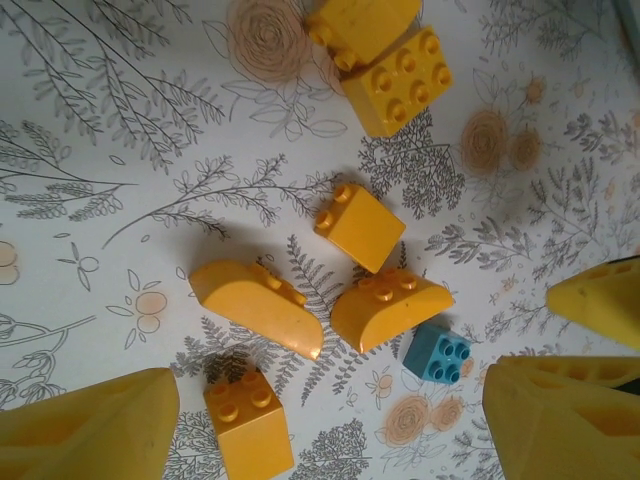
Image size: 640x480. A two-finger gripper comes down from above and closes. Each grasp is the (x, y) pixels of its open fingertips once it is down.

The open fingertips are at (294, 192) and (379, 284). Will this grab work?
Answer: No

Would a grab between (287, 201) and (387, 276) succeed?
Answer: No

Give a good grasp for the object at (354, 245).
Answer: [[325, 267], [381, 184]]

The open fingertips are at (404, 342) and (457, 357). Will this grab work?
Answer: Yes

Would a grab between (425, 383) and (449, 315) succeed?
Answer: Yes

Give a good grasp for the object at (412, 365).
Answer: [[411, 400], [455, 298]]

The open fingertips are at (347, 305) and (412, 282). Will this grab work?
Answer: No

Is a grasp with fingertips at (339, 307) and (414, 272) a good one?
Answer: No

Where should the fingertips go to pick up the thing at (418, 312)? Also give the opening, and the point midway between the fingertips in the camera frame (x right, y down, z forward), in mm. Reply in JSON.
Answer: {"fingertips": [[372, 354], [388, 231]], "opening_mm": 75, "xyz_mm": [33, 31, 224]}

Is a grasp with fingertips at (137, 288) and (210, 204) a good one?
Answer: No

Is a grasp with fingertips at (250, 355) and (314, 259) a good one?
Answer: Yes

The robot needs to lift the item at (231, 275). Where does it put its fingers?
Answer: [[233, 335], [287, 254]]

